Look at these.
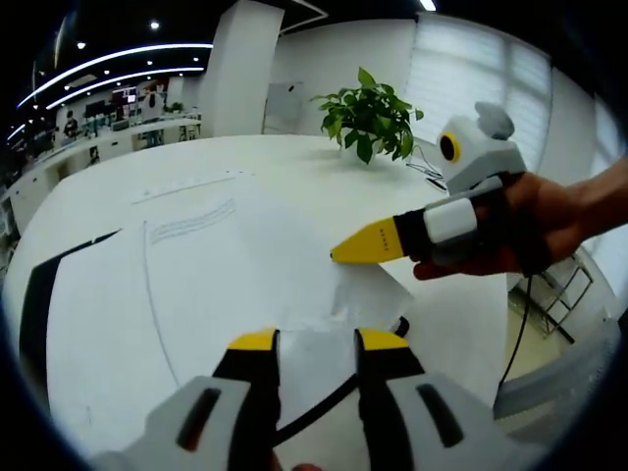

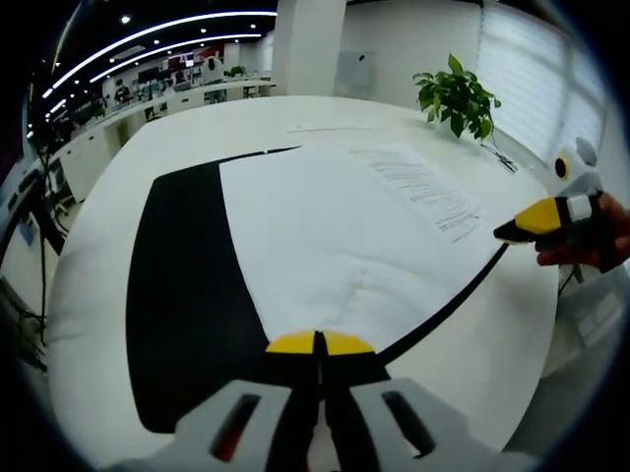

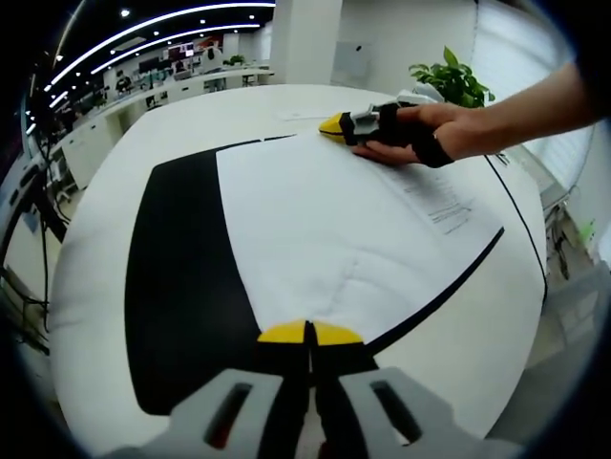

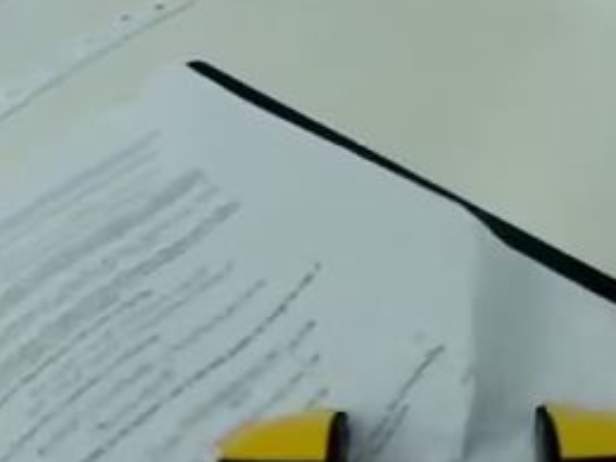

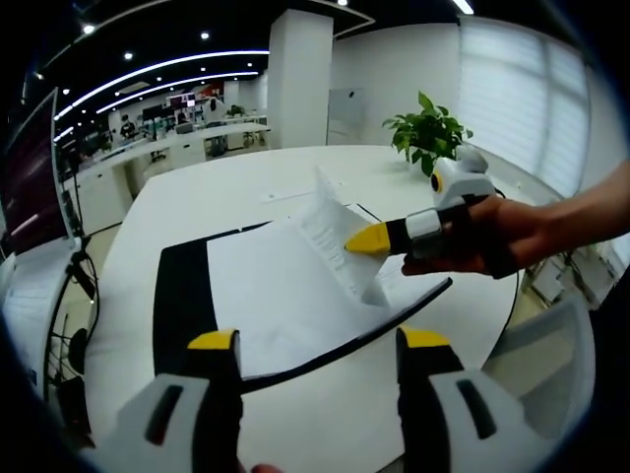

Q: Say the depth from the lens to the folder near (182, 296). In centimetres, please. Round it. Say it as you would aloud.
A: Twenty-seven centimetres
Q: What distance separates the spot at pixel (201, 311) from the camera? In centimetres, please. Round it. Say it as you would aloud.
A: Twenty-five centimetres
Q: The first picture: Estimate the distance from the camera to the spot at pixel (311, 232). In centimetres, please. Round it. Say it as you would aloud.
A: Twenty-nine centimetres
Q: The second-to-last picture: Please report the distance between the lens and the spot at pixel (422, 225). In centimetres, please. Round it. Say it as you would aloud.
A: Seventeen centimetres
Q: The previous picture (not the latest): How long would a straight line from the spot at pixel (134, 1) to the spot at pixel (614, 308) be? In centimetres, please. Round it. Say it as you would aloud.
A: Forty-eight centimetres
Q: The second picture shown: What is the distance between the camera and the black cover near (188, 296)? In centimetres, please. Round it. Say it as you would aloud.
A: Thirteen centimetres
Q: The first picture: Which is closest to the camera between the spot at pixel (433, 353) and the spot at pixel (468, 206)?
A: The spot at pixel (468, 206)
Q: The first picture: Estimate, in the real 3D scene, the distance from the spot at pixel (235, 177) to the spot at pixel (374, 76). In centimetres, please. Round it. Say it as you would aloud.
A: Two hundred fifty-one centimetres
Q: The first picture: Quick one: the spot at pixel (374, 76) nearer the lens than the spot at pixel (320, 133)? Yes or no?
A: Yes
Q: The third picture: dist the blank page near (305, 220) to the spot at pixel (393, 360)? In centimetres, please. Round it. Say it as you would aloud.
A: Fourteen centimetres
